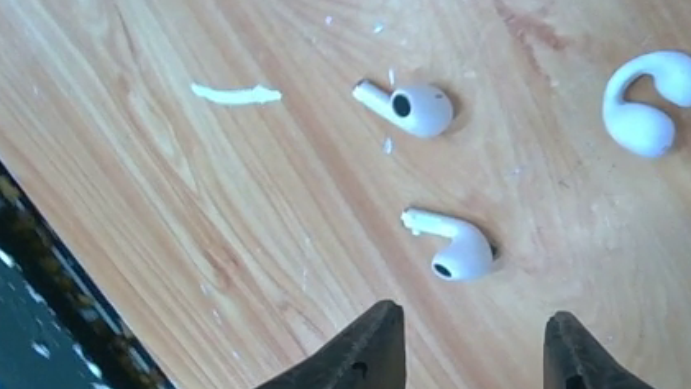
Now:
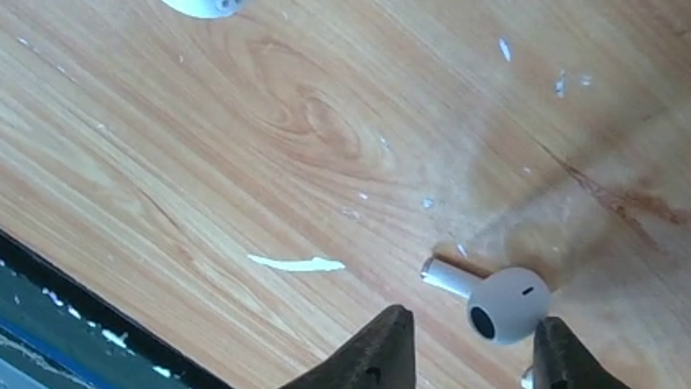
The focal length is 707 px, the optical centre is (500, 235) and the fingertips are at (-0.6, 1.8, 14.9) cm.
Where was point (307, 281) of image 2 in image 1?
[237, 116]
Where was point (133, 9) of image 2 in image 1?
out of view
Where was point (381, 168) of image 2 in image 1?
out of view
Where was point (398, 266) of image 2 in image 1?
[329, 93]
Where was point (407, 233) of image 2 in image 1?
[351, 59]
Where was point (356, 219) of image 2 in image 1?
[313, 43]
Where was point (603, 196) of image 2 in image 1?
[512, 23]
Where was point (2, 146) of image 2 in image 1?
out of view
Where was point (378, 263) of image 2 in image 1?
[312, 91]
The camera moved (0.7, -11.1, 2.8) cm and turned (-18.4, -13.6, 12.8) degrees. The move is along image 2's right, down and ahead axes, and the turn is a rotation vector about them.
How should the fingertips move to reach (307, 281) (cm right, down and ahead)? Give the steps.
Match in image 1: (237, 116)
Lens distortion: small
With the camera's turn undone = (237, 116) rotated by (18.4, 13.6, -12.8) degrees = (354, -74)
Shift in y = -74 − 281 = -355 px
Pixels from centre = -74 − 235 = -309 px
Depth = (focal length × move down − pixels from centre × move ahead) ÷ shift = (707 × (-11.1) − (-309) × 2.8) ÷ (-355) = (-7847.7 − (-865.2)) ÷ (-355) = -6982.5 ÷ (-355) = 19.7 cm
Right of the camera = (x − centre x) × depth ÷ focal length = (307 − 500) × 19.7 ÷ 707 = -5.4 cm
Down from the camera = (y − centre y) × depth ÷ focal length = (281 − 235) × 19.7 ÷ 707 = 1.3 cm
From the fingertips = (right, down, depth) − fingertips = (-5.4, 1.3, 19.7) − (-0.6, 1.8, 14.9) = (-4.8, -0.5, 4.8) cm
Would closing now pinch that exact spot? no
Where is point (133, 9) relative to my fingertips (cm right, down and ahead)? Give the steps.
Match in image 1: out of view, so can't triangulate
Depth ≈ 14.3 cm
Right of the camera = (x − centre x) × depth ÷ focal length = (133 − 500) × 14.3 ÷ 707 = -7.4 cm
Down from the camera = (y − centre y) × depth ÷ focal length = (9 − 235) × 14.3 ÷ 707 = -4.6 cm
From the fingertips = (right, down, depth) − fingertips = (-7.4, -4.6, 14.3) − (-0.6, 1.8, 14.9) = (-6.8, -6.4, -0.6) cm
Would closing now pinch that exact spot? no
